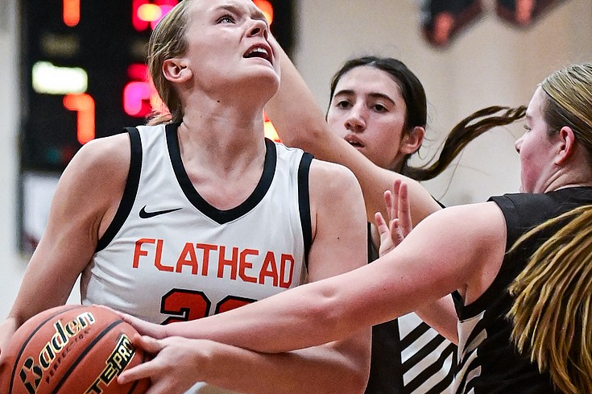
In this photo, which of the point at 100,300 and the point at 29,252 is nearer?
the point at 100,300

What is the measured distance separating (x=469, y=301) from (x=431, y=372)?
2.08 meters

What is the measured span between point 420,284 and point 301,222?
88 cm

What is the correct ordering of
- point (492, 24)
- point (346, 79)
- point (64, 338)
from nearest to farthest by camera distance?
point (64, 338)
point (346, 79)
point (492, 24)

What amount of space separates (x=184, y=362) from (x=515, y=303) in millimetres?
699

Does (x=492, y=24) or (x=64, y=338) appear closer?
(x=64, y=338)

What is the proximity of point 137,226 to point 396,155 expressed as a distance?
2515 millimetres

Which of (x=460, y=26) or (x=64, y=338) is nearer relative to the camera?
(x=64, y=338)

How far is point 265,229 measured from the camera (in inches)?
225

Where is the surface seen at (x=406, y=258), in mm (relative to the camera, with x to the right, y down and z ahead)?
(231, 128, 5014)

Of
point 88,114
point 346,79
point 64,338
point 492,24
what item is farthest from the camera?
point 492,24

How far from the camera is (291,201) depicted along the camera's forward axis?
230 inches

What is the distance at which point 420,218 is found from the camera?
22.6ft

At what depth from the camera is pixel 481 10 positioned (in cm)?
1933

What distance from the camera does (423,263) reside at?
499 cm

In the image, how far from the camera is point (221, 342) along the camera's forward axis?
5077 millimetres

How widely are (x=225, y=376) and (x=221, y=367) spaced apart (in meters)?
0.05

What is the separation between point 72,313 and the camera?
5034 millimetres

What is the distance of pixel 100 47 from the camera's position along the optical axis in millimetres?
18604

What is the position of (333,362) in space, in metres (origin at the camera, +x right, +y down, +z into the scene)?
(0.09, 0.39, 5.63)

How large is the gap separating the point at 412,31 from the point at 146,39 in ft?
12.7

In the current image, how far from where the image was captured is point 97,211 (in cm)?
562

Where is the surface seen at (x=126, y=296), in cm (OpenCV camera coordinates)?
(-40, 23, 560)
